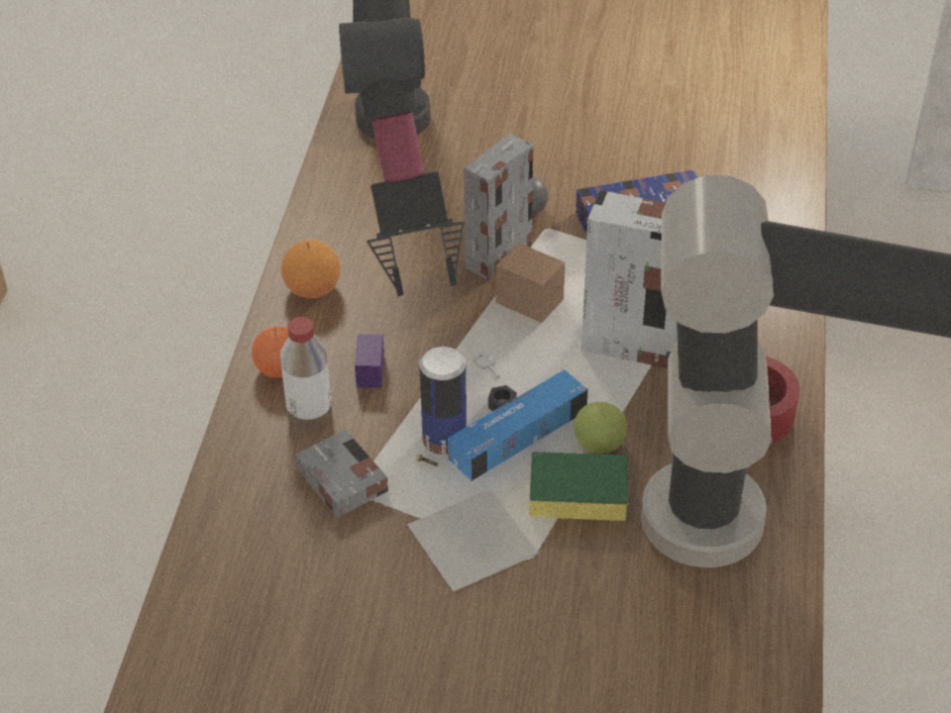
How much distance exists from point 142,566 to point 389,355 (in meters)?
1.09

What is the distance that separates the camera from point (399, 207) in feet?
6.71

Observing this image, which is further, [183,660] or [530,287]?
[530,287]

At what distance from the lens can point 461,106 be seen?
8.219 ft

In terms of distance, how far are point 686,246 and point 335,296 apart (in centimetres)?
71.9

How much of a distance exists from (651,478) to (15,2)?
2.96 meters

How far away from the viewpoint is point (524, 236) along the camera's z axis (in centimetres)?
225.6

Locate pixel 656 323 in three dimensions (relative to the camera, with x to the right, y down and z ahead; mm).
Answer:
(219, -40, 2064)

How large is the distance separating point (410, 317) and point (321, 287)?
12.0cm

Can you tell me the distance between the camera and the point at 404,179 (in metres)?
2.04

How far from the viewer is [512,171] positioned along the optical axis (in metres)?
2.15

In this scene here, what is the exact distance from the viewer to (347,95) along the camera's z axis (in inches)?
99.47

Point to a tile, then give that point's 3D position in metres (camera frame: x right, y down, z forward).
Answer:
(472,540), at (-0.004, 0.207, 1.914)

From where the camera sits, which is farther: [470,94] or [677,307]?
[470,94]

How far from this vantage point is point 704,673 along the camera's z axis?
1.79 metres

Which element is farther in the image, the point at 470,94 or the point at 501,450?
the point at 470,94

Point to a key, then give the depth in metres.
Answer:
(485, 361), 2.117 metres

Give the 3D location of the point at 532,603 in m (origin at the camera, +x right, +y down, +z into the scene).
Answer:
(0.062, 0.269, 1.853)

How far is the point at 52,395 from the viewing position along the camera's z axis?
10.947 ft
